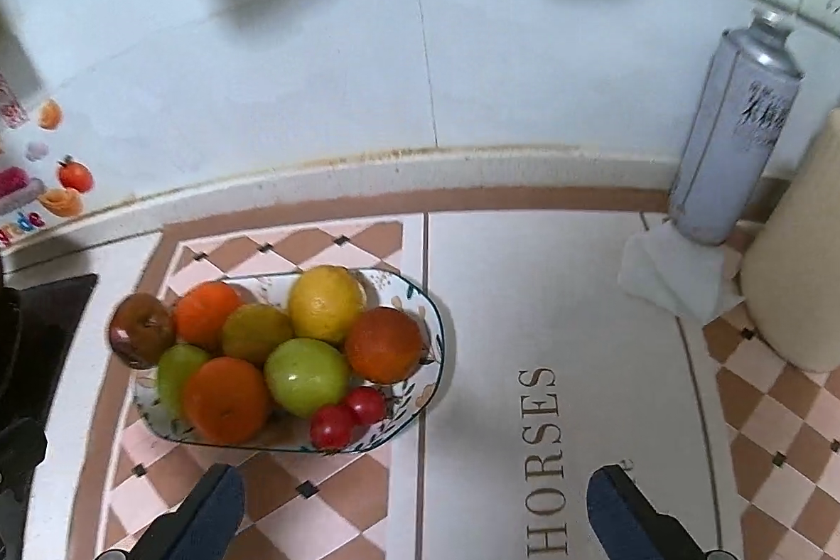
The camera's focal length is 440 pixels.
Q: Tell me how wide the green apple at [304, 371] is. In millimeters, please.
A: 56
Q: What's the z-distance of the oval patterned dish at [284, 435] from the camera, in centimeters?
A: 31.1
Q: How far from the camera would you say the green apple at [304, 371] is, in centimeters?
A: 28.9
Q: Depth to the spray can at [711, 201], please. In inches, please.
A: 13.1
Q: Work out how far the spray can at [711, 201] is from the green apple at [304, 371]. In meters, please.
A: 0.390
